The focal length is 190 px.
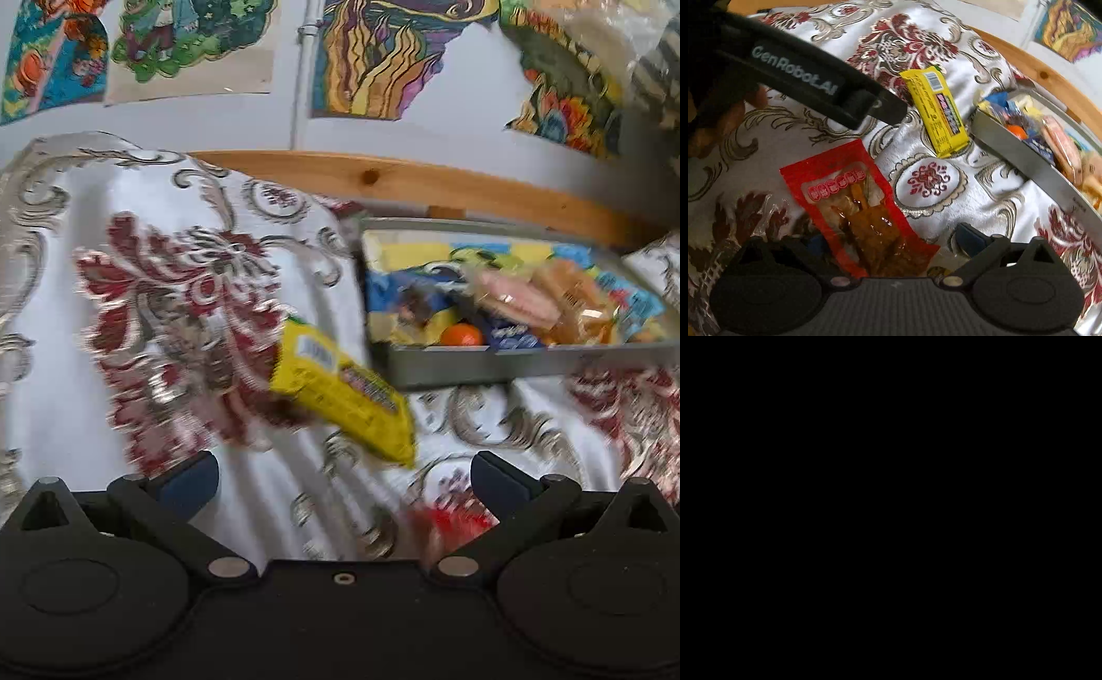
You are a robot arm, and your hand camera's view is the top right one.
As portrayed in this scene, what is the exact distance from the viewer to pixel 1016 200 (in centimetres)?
15.5

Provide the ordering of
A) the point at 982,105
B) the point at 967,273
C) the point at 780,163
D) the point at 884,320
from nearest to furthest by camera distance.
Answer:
the point at 884,320 < the point at 967,273 < the point at 780,163 < the point at 982,105

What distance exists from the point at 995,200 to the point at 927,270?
0.281 feet

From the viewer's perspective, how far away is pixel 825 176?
148mm

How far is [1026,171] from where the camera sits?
18.2 cm

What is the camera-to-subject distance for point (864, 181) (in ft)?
0.518

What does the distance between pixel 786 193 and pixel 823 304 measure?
10.3 cm

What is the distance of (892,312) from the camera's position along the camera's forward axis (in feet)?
0.139

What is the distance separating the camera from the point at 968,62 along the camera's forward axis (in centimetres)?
24.2

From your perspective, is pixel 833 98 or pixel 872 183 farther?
pixel 872 183

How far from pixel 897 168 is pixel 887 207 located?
0.130 feet

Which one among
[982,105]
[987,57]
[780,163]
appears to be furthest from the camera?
[987,57]

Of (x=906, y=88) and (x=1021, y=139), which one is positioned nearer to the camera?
(x=1021, y=139)

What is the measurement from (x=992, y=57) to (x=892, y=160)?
0.284m

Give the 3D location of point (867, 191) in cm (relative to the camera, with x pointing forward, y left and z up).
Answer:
(15.4, 2.4, -1.0)

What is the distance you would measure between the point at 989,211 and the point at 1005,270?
98 millimetres

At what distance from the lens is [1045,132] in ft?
0.530

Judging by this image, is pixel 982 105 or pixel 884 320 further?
pixel 982 105

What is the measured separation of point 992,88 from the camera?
9.51 inches

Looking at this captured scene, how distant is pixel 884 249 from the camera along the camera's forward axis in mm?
128

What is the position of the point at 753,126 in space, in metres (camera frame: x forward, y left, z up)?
(0.150, 0.147, 0.054)

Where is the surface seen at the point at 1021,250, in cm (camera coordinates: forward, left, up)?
(7.3, -5.9, -3.4)

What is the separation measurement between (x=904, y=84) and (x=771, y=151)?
175 mm
